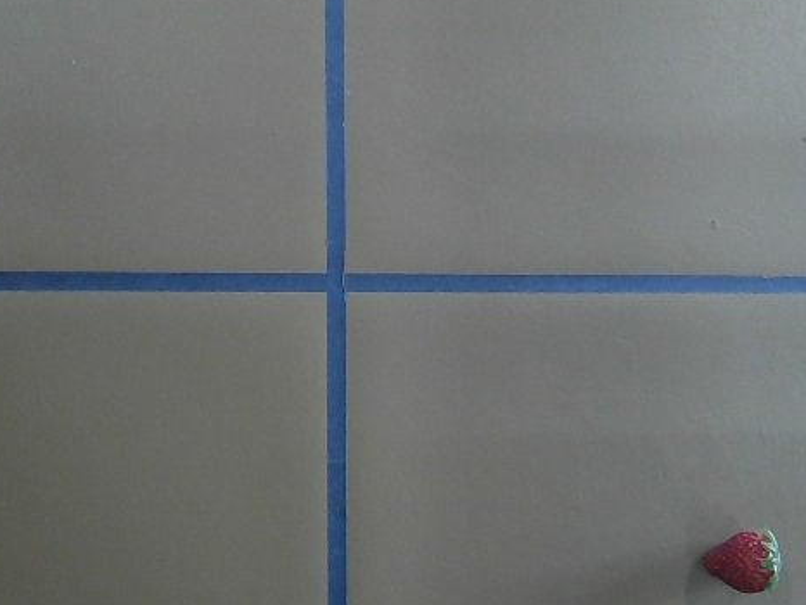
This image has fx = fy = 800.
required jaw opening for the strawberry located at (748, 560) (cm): 3.6
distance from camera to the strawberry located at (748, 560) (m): 0.406
